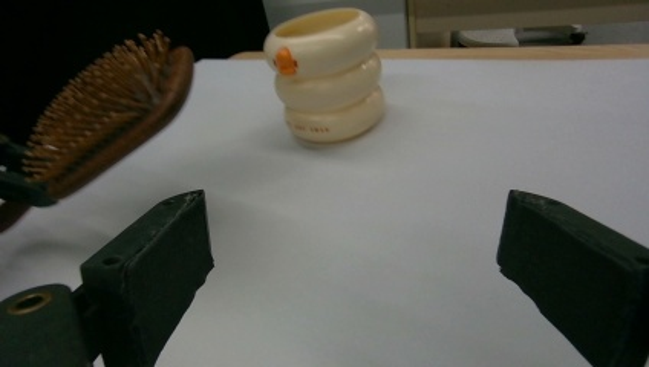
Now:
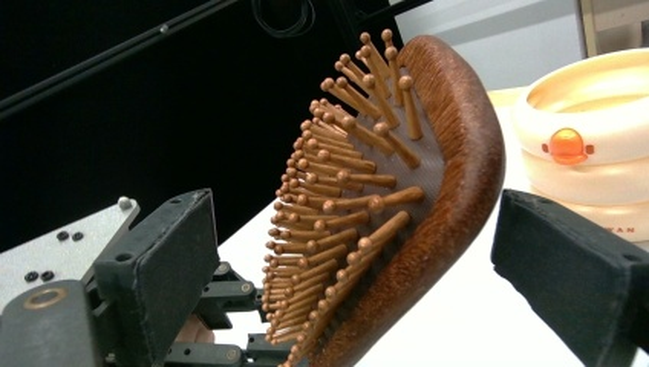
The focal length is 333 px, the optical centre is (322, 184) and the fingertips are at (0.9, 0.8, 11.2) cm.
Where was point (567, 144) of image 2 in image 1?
[283, 59]
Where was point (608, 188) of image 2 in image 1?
[310, 97]
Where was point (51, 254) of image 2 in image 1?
out of view
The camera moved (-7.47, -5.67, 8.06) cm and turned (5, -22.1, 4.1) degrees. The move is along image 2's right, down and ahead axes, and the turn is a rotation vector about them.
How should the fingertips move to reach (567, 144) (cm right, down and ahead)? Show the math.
Same point in image 1: (283, 59)
Lens distortion: small
Corrected for the turn = (283, 59) rotated by (-5, 22.1, -4.1) degrees = (405, 87)
Parallax in x = 405 − 567 = -162 px
Pixels from centre = 405 − 322 = 83 px
Depth = (focal length × move right − pixels from centre × move ahead) ÷ parallax = (333 × (-7.47) − 83 × 8.06) ÷ (-162) = (-2487.51 − 668.98) ÷ (-162) = -3156.49 ÷ (-162) = 19.5 cm
Right of the camera ≈ 14.5 cm
Down from the camera ≈ -2.4 cm
From the fingertips = (right, down, depth) − fingertips = (14.5, -2.4, 19.5) − (0.9, 0.8, 11.2) = (13.6, -3.2, 8.3) cm
Between the fingers? no
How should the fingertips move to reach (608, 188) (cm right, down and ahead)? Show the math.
Same point in image 1: (310, 97)
Lens distortion: small
Corrected for the turn = (310, 97) rotated by (-5, 22.1, -4.1) degrees = (437, 120)
Parallax in x = 437 − 608 = -171 px
Pixels from centre = 437 − 322 = 115 px
Depth = (focal length × move right − pixels from centre × move ahead) ÷ parallax = (333 × (-7.47) − 115 × 8.06) ÷ (-171) = (-2487.51 − 926.9) ÷ (-171) = -3414.41 ÷ (-171) = 20.0 cm
Right of the camera = (x − centre x) × depth ÷ focal length = (608 − 322) × 20.0 ÷ 333 = 17.2 cm
Down from the camera = (y − centre y) × depth ÷ focal length = (188 − 184) × 20.0 ÷ 333 = 0.2 cm
From the fingertips = (right, down, depth) − fingertips = (17.2, 0.2, 20.0) − (0.9, 0.8, 11.2) = (16.3, -0.6, 8.8) cm
Between the fingers? no
